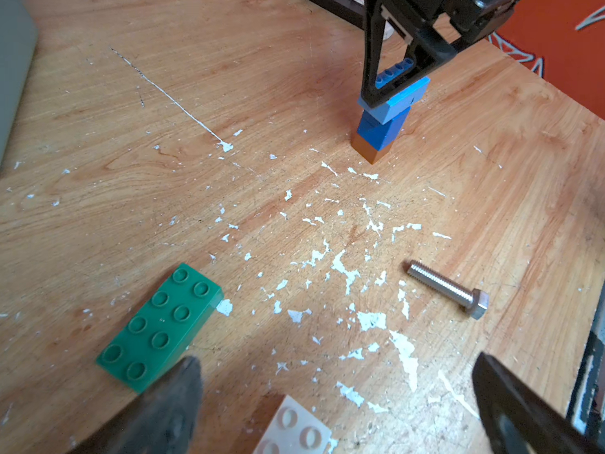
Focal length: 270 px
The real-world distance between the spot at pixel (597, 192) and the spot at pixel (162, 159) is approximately 51.0 cm.
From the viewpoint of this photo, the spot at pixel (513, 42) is 48.0 cm away.
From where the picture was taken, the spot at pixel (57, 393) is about 17.3 cm away.
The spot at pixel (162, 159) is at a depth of 25.3 cm.
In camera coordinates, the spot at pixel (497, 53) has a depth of 45.7 cm.
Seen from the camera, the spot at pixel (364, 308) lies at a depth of 21.1 cm.
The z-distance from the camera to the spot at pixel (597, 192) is 31.3 cm.
